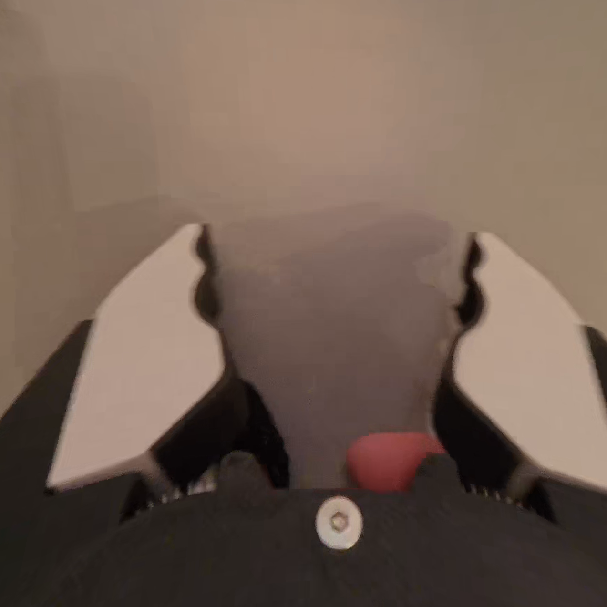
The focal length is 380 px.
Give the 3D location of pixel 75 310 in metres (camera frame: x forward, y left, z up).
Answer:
(0.150, 0.082, -0.001)

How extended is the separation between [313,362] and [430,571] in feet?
0.318

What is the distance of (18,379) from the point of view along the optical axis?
0.490 feet

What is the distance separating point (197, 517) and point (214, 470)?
38mm

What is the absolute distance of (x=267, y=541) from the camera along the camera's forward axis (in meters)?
0.052

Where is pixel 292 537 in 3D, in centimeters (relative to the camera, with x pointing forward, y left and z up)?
(5.2, 0.1, -2.8)

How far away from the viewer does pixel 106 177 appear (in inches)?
6.04

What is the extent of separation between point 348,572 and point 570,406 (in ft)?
0.158

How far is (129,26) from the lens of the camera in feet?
0.518

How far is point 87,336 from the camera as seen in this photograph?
0.282ft

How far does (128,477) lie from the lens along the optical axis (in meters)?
0.064

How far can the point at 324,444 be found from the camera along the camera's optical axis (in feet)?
0.464

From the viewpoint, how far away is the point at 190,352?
0.266 ft

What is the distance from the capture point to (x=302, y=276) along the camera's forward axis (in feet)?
0.480

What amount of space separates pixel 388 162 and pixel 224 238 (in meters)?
0.072

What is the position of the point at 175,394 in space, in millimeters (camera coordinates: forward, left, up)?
(74, 22, -16)
